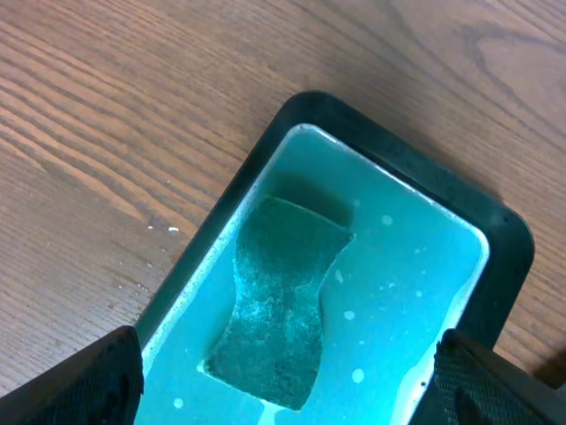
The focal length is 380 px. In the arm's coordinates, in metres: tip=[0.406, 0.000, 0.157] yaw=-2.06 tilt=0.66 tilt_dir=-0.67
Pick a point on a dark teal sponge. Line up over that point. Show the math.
Dark teal sponge: at (277, 294)
Spot straight below the gripper: (256, 312)
Gap right in the picture ≈ 0.012 m
Gap up in the picture ≈ 0.010 m
Picture right, in the arm's axes = (cos(yaw), sin(yaw)) = (cos(-2.06), sin(-2.06)) = (-0.470, -0.883)
Picture up, in the arm's axes = (-sin(yaw), cos(yaw)) = (0.883, -0.470)
Move = gap right × picture right + gap up × picture up = 0.012 × (-0.470, -0.883) + 0.010 × (0.883, -0.470) = (0.003, -0.015) m
Target = tip + move = (0.406, 0.000) + (0.003, -0.015) = (0.409, -0.015) m
Distance to move = √(0.003² + (-0.015)²) = 0.015 m
Lined up already (within 0.02 m)? 0.015 < 0.02, so yes
